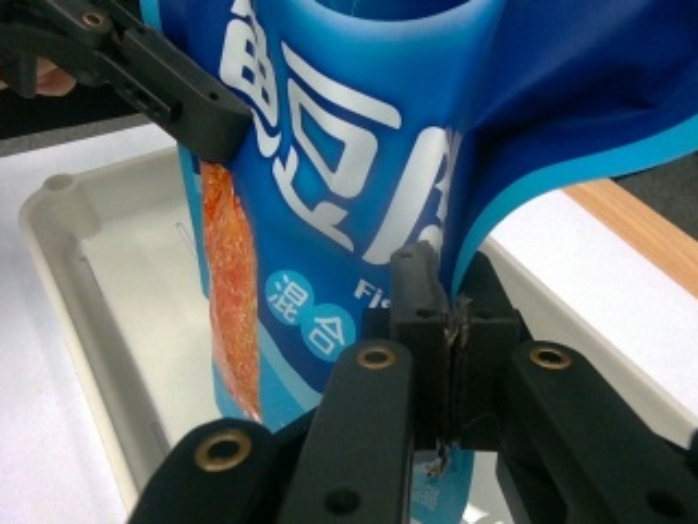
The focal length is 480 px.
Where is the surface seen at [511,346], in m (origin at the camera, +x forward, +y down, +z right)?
(0.077, 0.014, 0.027)

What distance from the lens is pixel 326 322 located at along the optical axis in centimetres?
12.8

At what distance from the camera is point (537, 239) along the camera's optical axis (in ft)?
1.03

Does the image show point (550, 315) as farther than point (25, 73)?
Yes

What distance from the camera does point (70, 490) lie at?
20.6 cm

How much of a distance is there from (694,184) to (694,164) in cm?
11.3

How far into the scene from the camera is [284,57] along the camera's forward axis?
0.12 meters

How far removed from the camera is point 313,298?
0.13 meters

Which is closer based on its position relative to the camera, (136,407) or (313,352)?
(313,352)

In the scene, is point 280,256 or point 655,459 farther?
point 280,256

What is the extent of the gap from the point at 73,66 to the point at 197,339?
0.15 meters

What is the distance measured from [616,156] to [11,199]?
1.151ft

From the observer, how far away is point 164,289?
27.2cm

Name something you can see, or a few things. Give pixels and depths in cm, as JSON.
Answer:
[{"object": "tray", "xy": [66, 252], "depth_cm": 27.0}]

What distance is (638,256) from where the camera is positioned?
12.18 inches

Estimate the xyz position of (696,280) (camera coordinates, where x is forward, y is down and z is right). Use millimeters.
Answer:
(325, 14, 255)

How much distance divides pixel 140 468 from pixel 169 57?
0.15m

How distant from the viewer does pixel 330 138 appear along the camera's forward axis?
11.7 cm
